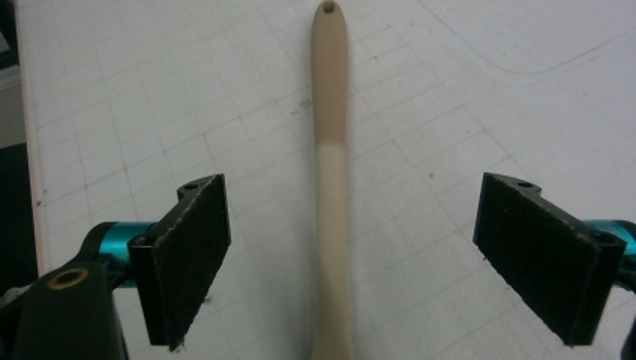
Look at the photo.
**Question:** what is distance between the spot at pixel (83, 162) and the spot at pixel (362, 173)
Options: 16 cm | 32 cm | 4 cm | 8 cm
**Answer:** 16 cm

**Question:** Which of these two is further from the camera: the spot at pixel (104, 251), the spot at pixel (44, 254)?
Options: the spot at pixel (44, 254) | the spot at pixel (104, 251)
**Answer:** the spot at pixel (44, 254)

**Question:** Roughly how far is the spot at pixel (225, 15) from the spot at pixel (62, 222) in the actual scene?
Options: 17 cm | 74 cm | 28 cm | 46 cm
**Answer:** 17 cm

**Question:** Is the spot at pixel (146, 111) more in the foreground than the spot at pixel (62, 222)?
Options: No | Yes
**Answer:** No

